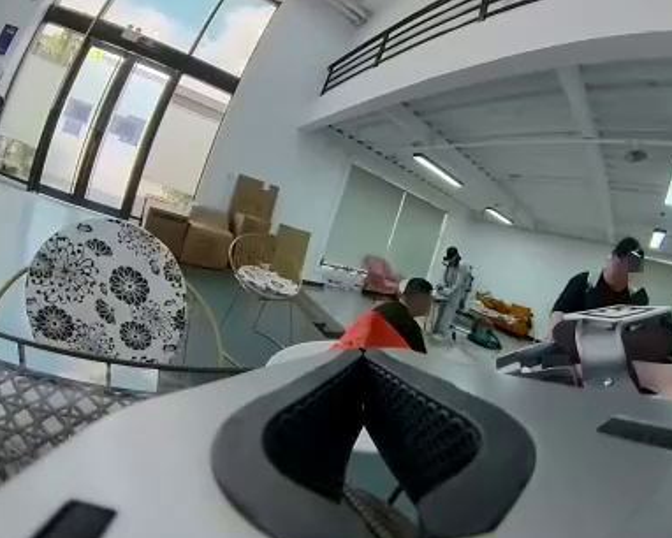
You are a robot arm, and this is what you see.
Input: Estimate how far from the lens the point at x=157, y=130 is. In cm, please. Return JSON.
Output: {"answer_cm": 307.9}
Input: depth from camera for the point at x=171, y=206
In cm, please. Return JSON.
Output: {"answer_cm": 282.5}
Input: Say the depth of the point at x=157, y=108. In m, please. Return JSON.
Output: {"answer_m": 2.963}
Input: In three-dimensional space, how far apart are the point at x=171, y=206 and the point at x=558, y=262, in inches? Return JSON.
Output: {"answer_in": 275.4}
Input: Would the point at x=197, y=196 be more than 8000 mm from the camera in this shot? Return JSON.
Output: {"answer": false}
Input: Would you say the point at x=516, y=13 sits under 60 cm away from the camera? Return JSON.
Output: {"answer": false}
